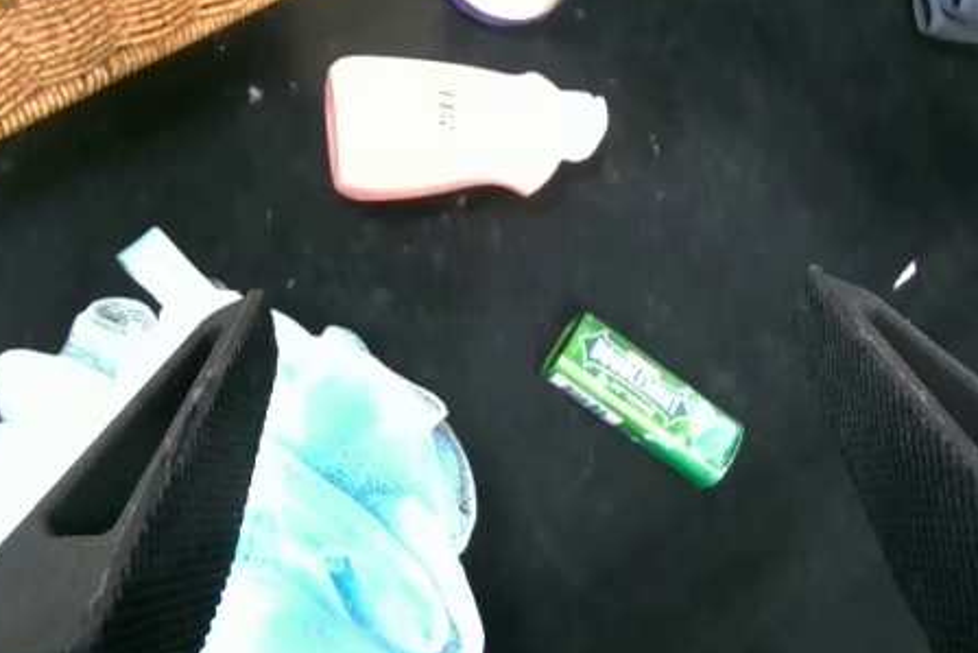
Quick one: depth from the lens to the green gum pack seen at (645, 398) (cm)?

~27 centimeters

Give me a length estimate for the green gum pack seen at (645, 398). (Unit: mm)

~84 millimeters

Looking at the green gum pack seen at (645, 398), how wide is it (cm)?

~3 centimeters

